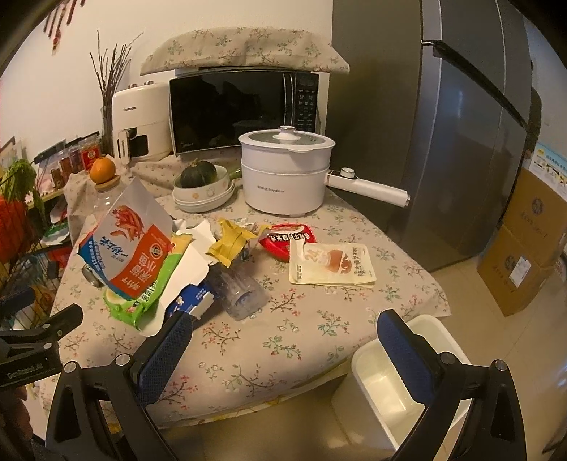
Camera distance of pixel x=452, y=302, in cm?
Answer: Looks like 67.1 centimeters.
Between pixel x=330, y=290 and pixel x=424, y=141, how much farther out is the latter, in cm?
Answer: 8.9 centimeters behind.
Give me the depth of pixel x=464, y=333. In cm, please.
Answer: Looks like 55.0 centimeters.
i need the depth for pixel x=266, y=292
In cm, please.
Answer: 34.4 centimeters, roughly.
